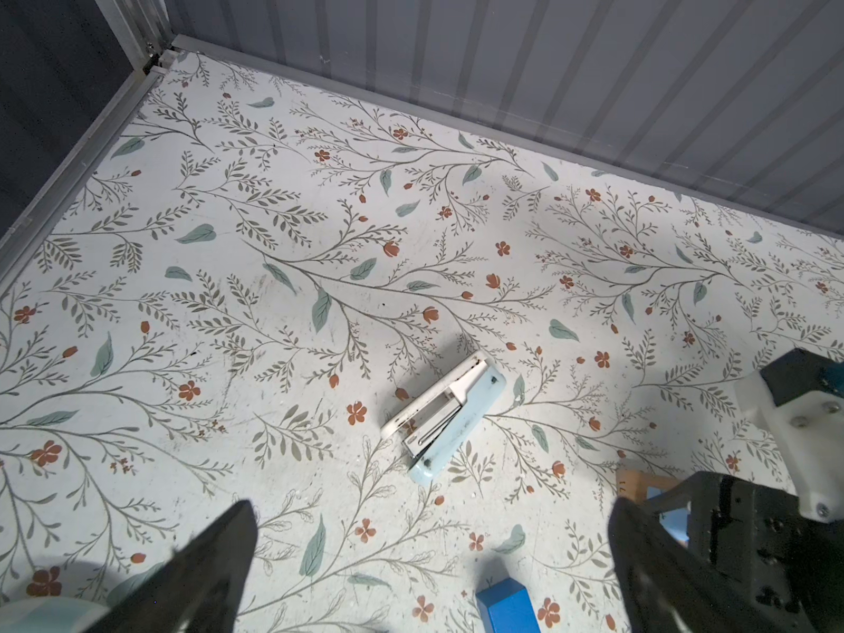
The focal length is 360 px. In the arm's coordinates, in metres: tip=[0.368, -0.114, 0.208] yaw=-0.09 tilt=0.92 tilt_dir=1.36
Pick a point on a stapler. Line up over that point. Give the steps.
Stapler: at (443, 414)
Spot straight below the gripper: (386, 508)
Offset right in the image ≈ 0.039 m
Offset up in the image ≈ 0.061 m
Image right, in the arm's axes = (cos(yaw), sin(yaw)) = (cos(-0.09), sin(-0.09)) = (0.996, -0.090)
Image up, in the arm's axes = (-sin(yaw), cos(yaw)) = (0.090, 0.996)
Move = offset right * image right + offset up * image up = 0.039 * (0.996, -0.090) + 0.061 * (0.090, 0.996) = (0.044, 0.057) m
Goal = tip + move = (0.368, -0.114) + (0.044, 0.057) = (0.412, -0.057) m
Distance to move = sqrt(0.044^2 + 0.057^2) = 0.072 m
Lined up to begin with (within 0.02 m)? 0.072 >= 0.02, so no
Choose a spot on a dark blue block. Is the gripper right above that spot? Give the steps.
Dark blue block: at (503, 601)
Spot straight below the gripper: (386, 508)
Offset right in the image ≈ 0.077 m
Offset up in the image ≈ -0.050 m
Image right, in the arm's axes = (cos(yaw), sin(yaw)) = (cos(-0.09), sin(-0.09)) = (0.996, -0.090)
Image up, in the arm's axes = (-sin(yaw), cos(yaw)) = (0.090, 0.996)
Move = offset right * image right + offset up * image up = 0.077 * (0.996, -0.090) + (-0.050) * (0.090, 0.996) = (0.072, -0.057) m
Goal = tip + move = (0.368, -0.114) + (0.072, -0.057) = (0.440, -0.171) m
Distance to move = sqrt(0.072^2 + (-0.057)^2) = 0.092 m
Lined up (within 0.02 m)? 0.092 >= 0.02, so no
